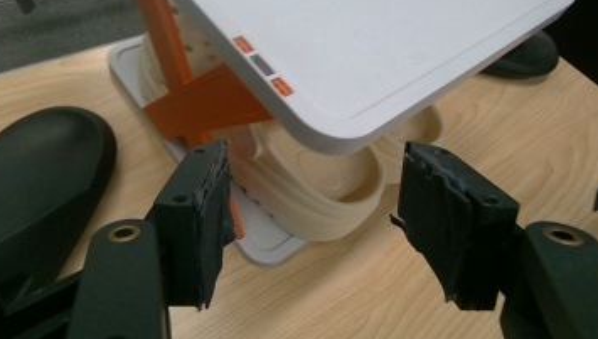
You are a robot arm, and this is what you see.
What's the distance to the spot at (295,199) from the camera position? 25.5 cm.
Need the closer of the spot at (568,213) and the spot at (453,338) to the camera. The spot at (453,338).
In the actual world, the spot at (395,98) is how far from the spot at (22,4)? 154.5 cm.
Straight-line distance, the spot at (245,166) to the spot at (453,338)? 20.6 cm.
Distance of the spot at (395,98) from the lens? 15.9 cm.
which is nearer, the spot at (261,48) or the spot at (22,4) The spot at (261,48).
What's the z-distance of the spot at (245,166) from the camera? 26.8 cm.
